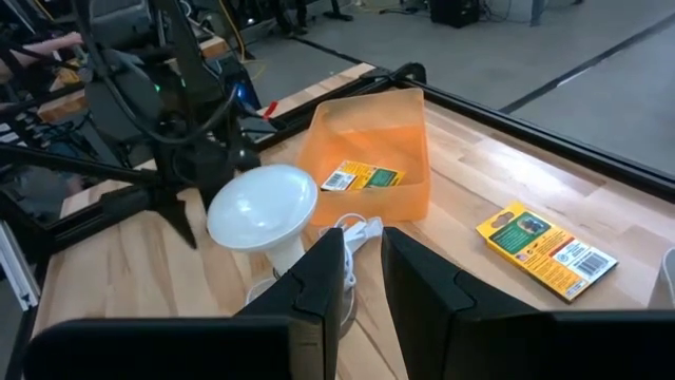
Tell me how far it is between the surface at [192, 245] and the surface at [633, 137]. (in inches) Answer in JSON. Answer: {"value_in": 80.7}
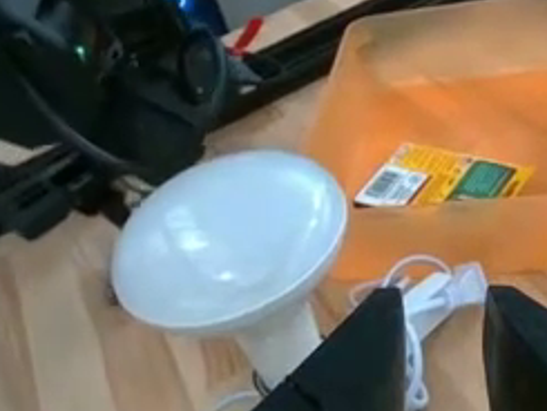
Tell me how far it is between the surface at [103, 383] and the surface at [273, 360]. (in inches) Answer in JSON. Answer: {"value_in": 8.1}
